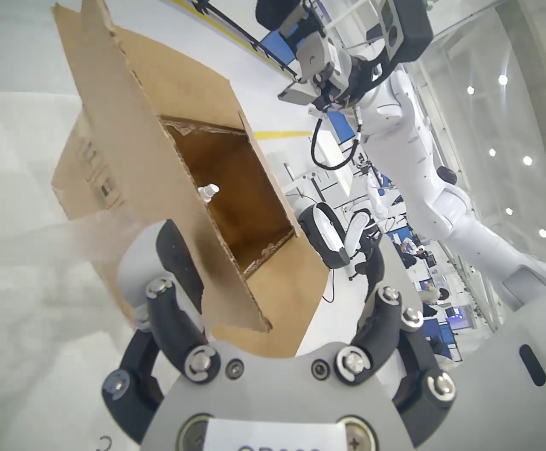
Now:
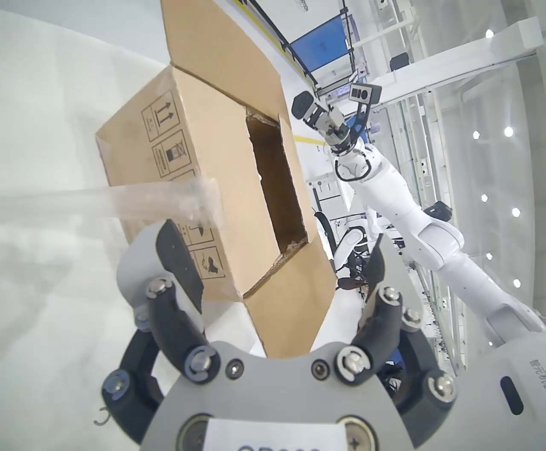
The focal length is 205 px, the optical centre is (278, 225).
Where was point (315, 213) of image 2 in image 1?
[317, 205]
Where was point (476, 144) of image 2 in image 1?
[472, 99]
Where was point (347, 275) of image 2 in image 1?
[363, 259]
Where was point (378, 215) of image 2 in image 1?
[381, 192]
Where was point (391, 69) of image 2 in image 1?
[369, 42]
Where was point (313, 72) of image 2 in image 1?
[290, 65]
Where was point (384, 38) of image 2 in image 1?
[355, 13]
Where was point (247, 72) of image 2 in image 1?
[184, 87]
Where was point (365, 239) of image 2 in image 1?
[372, 220]
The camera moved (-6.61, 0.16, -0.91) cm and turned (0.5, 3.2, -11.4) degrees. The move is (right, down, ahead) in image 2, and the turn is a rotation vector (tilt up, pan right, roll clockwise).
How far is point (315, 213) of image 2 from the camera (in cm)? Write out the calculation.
Match in image 1: (317, 205)
Lens distortion: small
Corrected for the turn = (317, 205) rotated by (-0.5, -3.2, 11.4) degrees = (308, 214)
Shift in x = 308 − 315 = -7 px, too small to triangulate
Depth ≈ 222.6 cm
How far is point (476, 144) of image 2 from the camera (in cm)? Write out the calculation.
Match in image 1: (472, 99)
Lens distortion: too large to triangulate
Depth ≈ 569.6 cm
